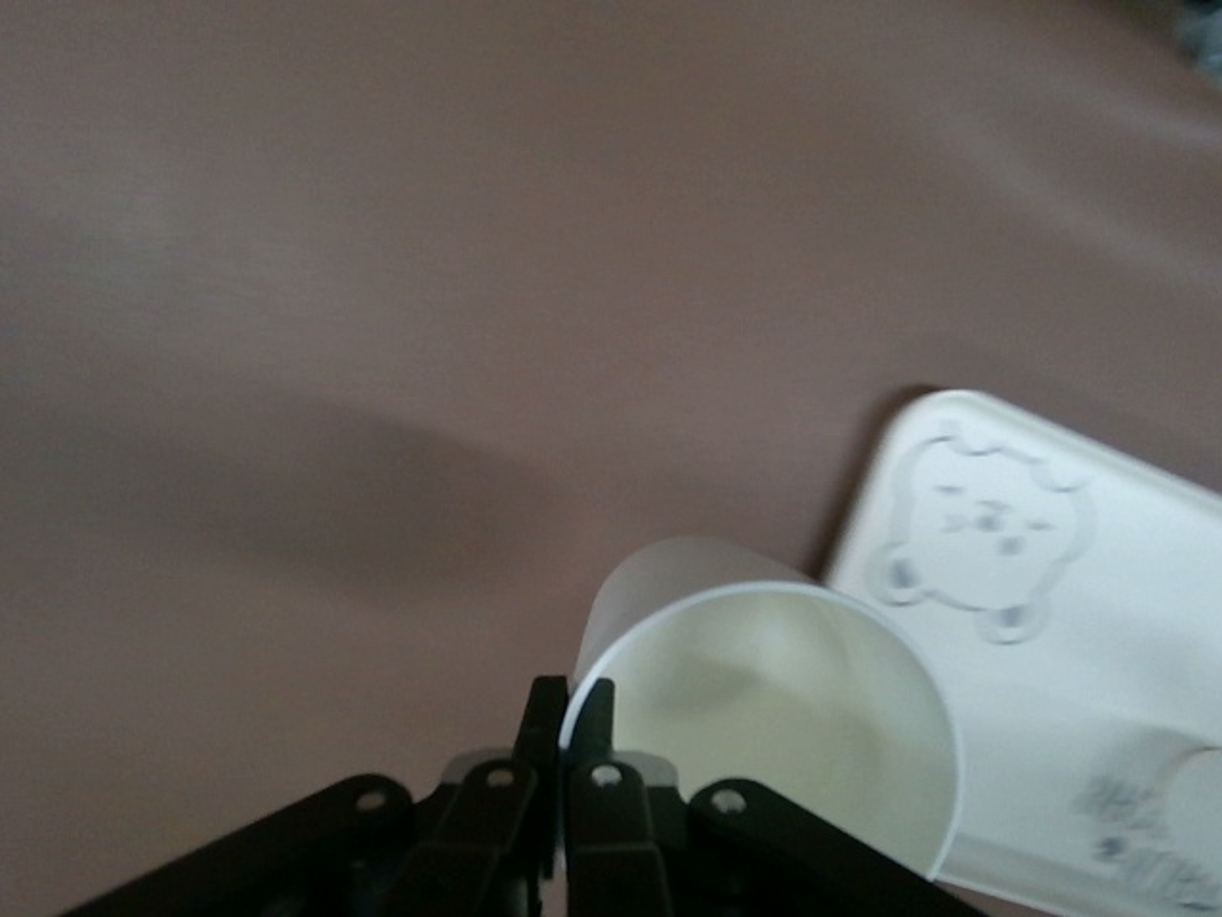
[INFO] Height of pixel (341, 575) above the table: 0.0 inches
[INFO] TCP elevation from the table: 6.4 inches
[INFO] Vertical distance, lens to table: 12.6 inches
